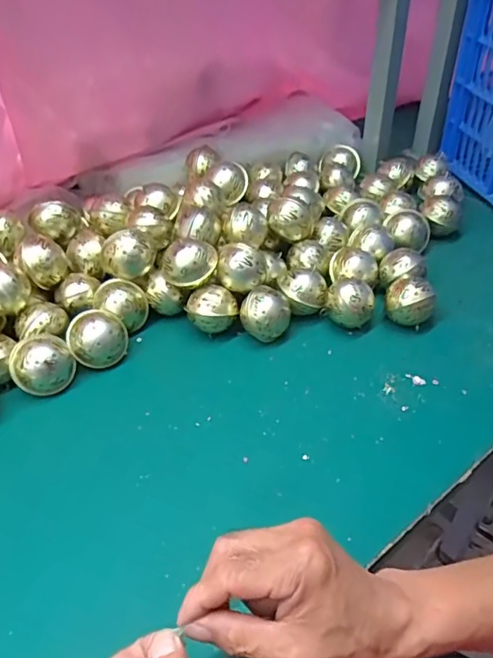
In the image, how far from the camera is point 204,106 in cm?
123.1

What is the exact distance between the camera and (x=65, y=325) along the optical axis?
63.2 cm

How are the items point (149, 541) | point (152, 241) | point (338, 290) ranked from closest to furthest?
point (149, 541)
point (338, 290)
point (152, 241)

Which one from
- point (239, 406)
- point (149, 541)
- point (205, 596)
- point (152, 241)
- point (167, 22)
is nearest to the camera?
point (205, 596)

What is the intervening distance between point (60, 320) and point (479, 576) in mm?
500

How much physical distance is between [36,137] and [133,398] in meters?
0.523

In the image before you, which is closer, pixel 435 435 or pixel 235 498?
pixel 235 498

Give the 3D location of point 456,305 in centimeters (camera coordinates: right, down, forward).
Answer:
(26.7, -2.9, 67.4)

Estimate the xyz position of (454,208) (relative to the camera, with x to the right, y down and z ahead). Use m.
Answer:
(0.303, -0.174, 0.786)

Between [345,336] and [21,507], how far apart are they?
15.21 inches

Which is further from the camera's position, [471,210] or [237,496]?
[471,210]

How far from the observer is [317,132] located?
1.033 m

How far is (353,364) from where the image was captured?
590 millimetres

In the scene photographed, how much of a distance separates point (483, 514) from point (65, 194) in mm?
1128

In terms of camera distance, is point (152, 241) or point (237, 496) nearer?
point (237, 496)

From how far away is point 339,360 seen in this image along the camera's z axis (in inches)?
23.54

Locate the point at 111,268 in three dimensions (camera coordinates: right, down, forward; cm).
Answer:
(-16.2, -7.1, 65.6)

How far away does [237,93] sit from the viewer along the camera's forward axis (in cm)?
117.1

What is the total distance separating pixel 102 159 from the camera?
35.65 inches

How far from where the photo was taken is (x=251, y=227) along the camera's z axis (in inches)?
26.80

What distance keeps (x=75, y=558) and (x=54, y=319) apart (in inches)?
11.23

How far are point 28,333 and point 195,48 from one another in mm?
1289

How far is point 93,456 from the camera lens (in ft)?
1.685
